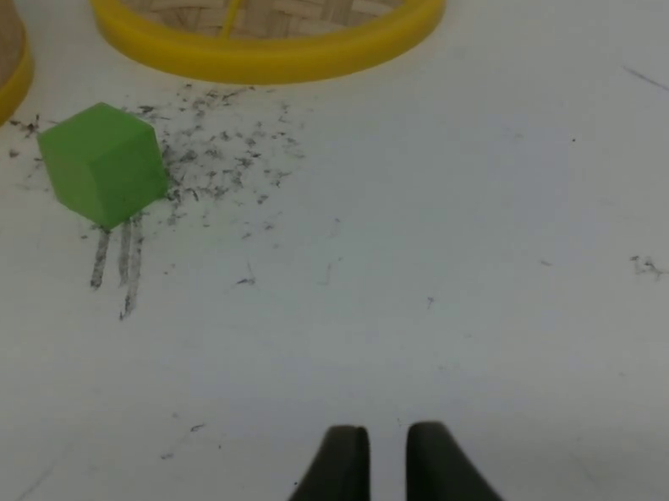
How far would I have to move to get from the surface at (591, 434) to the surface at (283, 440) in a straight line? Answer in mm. 100
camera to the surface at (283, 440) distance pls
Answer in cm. 24.6
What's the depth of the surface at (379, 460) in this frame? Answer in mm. 239
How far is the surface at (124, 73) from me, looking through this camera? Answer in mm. 434
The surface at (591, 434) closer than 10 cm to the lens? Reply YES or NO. NO.
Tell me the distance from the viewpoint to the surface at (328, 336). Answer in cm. 28.1
